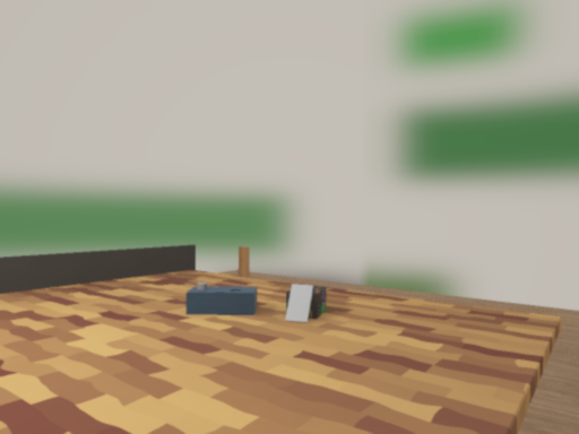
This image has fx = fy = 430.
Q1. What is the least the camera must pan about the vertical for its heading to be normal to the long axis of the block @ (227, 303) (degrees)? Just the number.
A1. 0

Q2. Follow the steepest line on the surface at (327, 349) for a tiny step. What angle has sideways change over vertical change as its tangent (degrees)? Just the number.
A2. 90

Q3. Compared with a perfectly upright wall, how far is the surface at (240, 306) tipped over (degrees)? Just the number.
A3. 0

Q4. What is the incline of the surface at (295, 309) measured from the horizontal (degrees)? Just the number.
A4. 54

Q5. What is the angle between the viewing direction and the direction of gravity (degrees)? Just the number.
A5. 90

